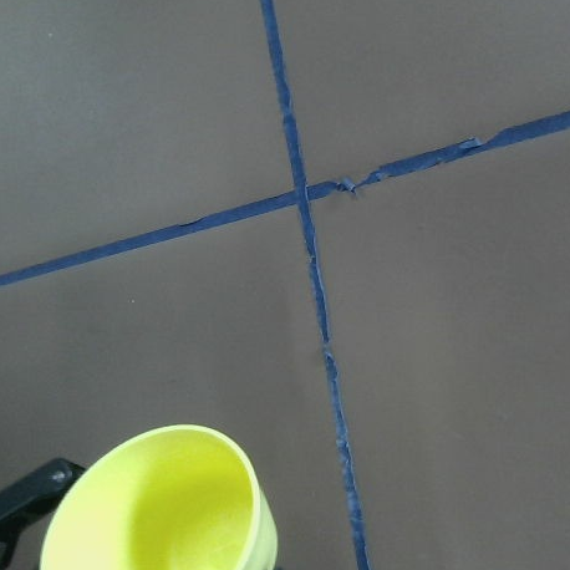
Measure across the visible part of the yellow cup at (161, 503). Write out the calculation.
Real span ≈ 8.5 cm
Opposite edges: (61, 503), (266, 503)
Span in pixels = 266 - 61 = 205 px
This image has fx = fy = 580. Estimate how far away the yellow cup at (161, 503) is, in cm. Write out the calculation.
Depth = focal length * real span / span in pixels = 580 * 8.5 / 205 = 24.0 cm
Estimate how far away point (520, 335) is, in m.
0.34
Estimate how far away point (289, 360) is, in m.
0.40
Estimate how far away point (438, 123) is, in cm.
36.2
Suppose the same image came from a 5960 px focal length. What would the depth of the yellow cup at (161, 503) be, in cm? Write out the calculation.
Depth = focal length * real span / span in pixels = 5960 * 8.5 / 205 = 247.1 cm
